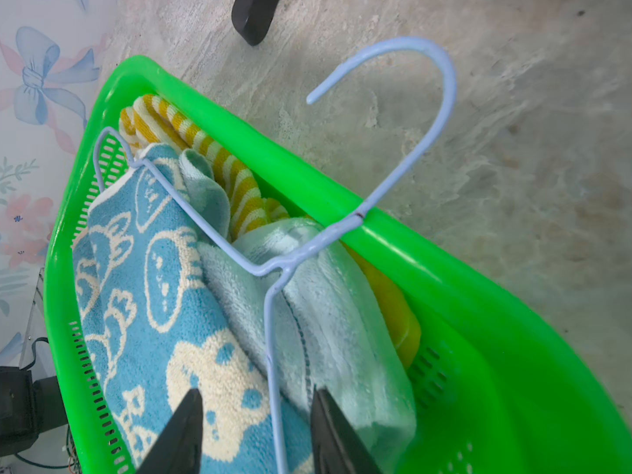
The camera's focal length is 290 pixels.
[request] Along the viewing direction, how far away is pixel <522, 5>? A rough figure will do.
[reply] Roughly 19 centimeters from the viewpoint.
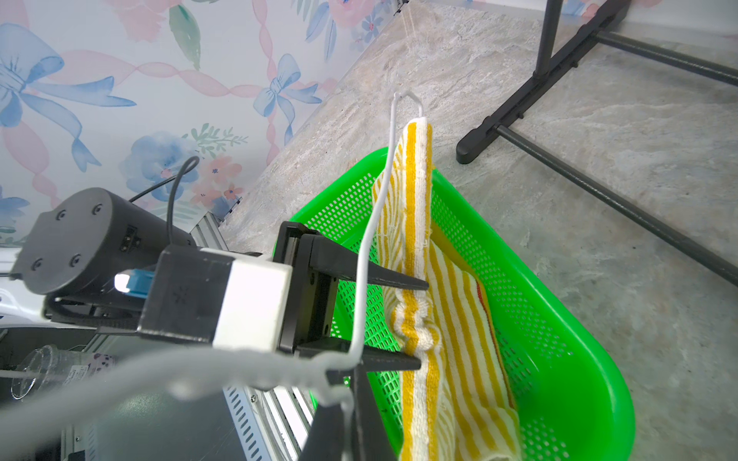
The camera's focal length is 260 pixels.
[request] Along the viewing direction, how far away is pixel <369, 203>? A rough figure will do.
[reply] Roughly 41 centimeters from the viewpoint.
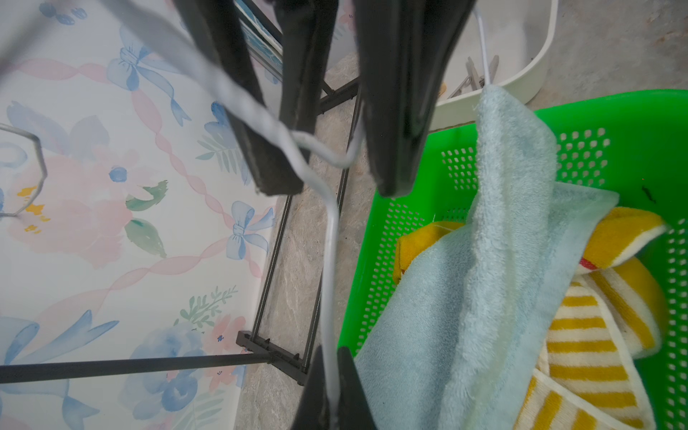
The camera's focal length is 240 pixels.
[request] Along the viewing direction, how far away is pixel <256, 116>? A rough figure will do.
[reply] Roughly 6 centimeters from the viewpoint.
